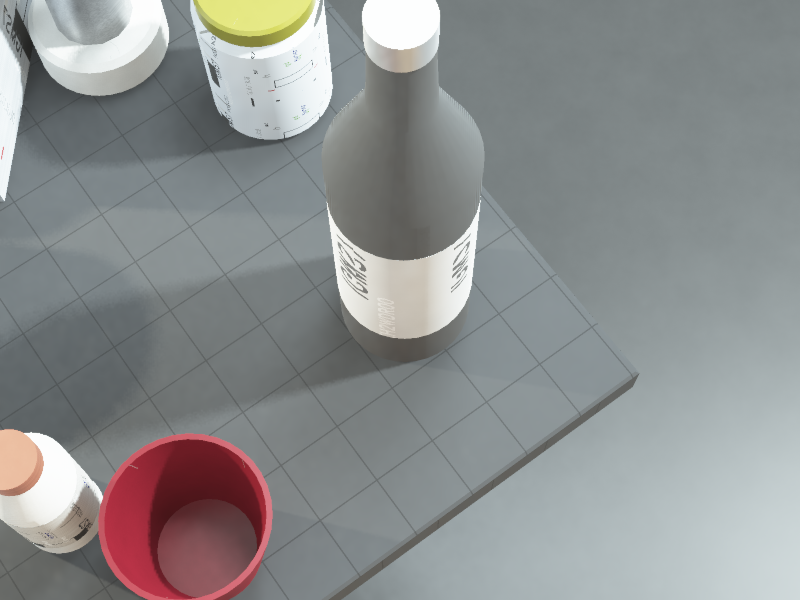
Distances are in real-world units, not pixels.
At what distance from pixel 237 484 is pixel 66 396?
0.425 ft

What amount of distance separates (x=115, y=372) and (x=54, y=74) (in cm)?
19.8

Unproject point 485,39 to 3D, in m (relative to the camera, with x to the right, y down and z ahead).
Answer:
(0.116, -0.354, 1.834)

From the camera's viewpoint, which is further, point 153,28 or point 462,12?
point 462,12

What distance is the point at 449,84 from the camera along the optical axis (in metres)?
1.81

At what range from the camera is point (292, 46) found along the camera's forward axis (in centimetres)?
75.0

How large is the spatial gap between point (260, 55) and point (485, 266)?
183mm

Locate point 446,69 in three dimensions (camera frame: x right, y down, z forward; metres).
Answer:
(0.063, -0.310, 1.818)

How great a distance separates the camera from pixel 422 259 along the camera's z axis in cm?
65.0

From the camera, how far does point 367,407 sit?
778 millimetres

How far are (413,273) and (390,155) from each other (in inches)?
3.69

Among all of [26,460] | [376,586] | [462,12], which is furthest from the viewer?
[462,12]

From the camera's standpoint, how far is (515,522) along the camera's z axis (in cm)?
159.1

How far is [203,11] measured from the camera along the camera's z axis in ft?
2.42

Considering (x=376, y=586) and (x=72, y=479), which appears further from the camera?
(x=376, y=586)

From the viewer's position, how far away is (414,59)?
1.721 ft

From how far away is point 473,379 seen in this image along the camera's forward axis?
0.78 m
